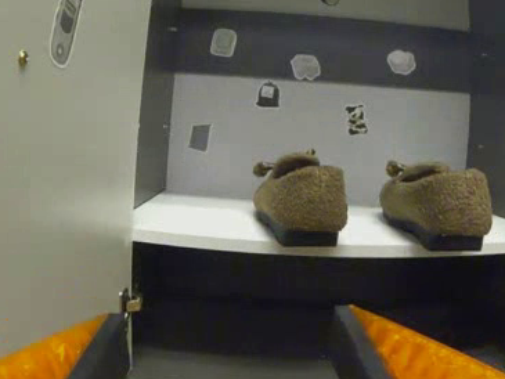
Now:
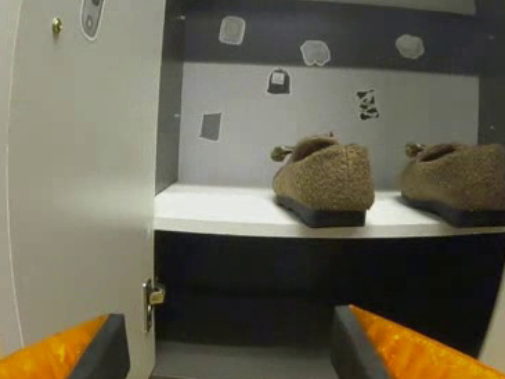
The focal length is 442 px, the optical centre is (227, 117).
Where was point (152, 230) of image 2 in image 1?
[130, 241]
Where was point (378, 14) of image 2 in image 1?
[371, 29]
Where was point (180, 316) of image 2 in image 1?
[158, 323]
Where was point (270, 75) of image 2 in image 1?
[259, 88]
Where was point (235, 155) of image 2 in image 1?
[223, 167]
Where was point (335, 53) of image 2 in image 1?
[325, 67]
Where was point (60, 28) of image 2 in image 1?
[26, 60]
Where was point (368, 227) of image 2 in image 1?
[341, 247]
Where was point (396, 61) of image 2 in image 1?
[387, 77]
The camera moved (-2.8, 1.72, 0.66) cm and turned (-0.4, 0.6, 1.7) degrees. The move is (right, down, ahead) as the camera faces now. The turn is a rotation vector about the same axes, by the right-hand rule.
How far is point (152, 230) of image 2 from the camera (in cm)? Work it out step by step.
In image 1: (130, 241)
Lens distortion: too large to triangulate
Depth by eye: about 48.2 cm
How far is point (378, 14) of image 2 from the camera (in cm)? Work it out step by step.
In image 1: (371, 29)
Lens distortion: too large to triangulate
Depth by eye: about 71.5 cm
